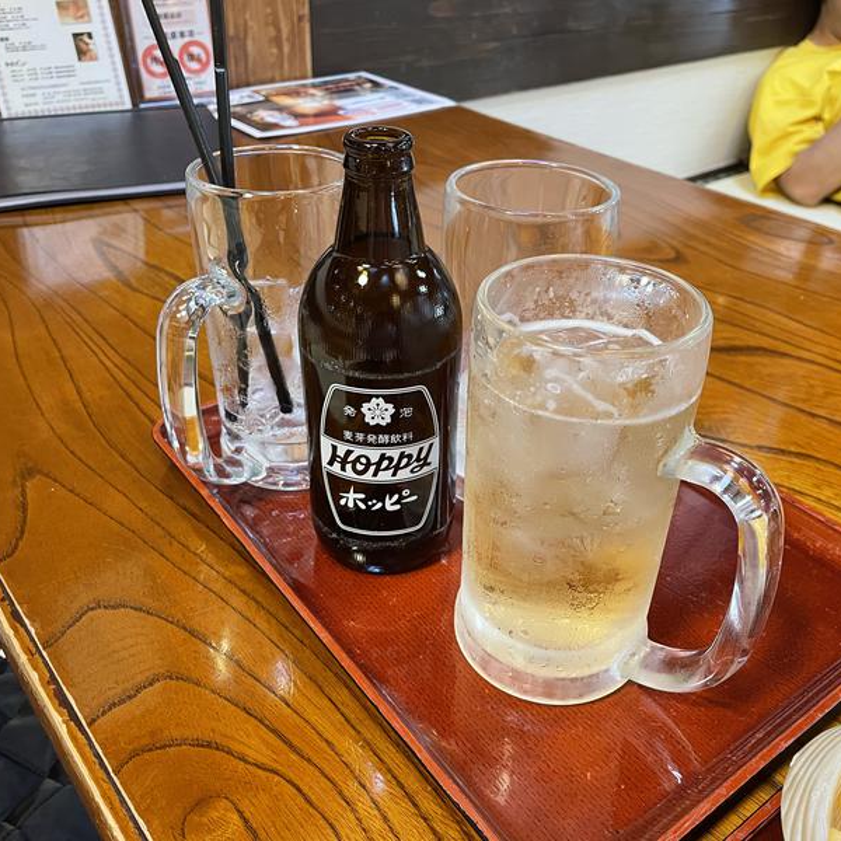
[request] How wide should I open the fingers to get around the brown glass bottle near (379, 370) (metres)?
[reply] ~0.065 metres.
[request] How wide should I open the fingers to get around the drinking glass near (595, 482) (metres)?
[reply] ~0.115 metres.
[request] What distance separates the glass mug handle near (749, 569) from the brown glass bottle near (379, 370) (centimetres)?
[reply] ~16.8 centimetres.
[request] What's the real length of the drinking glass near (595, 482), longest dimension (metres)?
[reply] ~0.169 metres.
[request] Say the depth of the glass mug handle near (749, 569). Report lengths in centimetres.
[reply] ~48.1 centimetres.
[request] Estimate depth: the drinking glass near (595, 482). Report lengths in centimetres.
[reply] ~47.7 centimetres.
